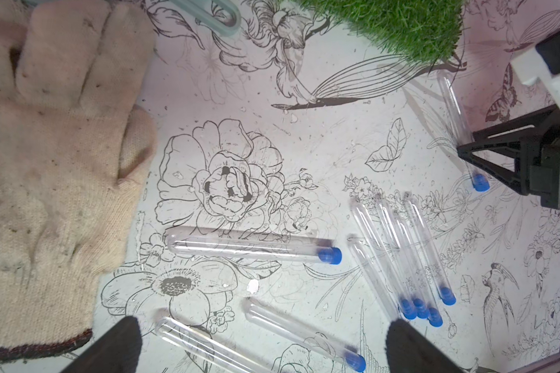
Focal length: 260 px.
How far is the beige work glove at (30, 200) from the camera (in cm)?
14.5
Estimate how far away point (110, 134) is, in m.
0.168
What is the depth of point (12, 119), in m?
0.146
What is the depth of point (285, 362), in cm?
25.6
